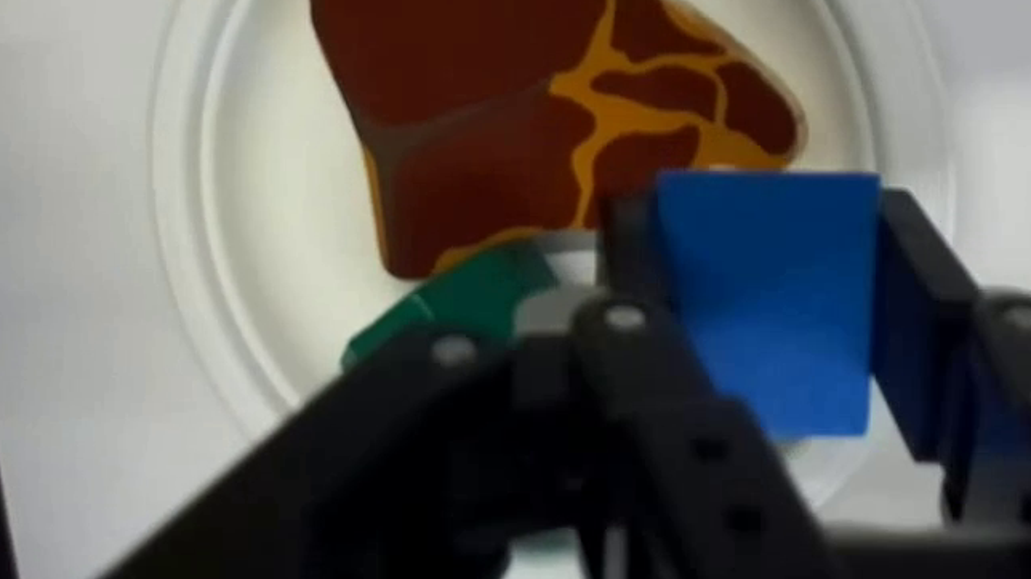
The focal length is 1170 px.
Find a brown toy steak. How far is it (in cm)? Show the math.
Pixel: (482, 77)
Endpoints: (351, 119), (695, 13)
Apparent size = √((695 − 351)² + (119 − 13)²) = 360 px
Physical size ≈ 6.6 cm
Depth = focal length × physical size / apparent size = 1170 × 6.6 / 360 = 21.4 cm
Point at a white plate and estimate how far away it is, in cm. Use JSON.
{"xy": [266, 107], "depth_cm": 23.2}
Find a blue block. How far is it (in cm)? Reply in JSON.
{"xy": [778, 315], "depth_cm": 15.5}
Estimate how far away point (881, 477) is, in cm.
20.8
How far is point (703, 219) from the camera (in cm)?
15.6
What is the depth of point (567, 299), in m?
0.145
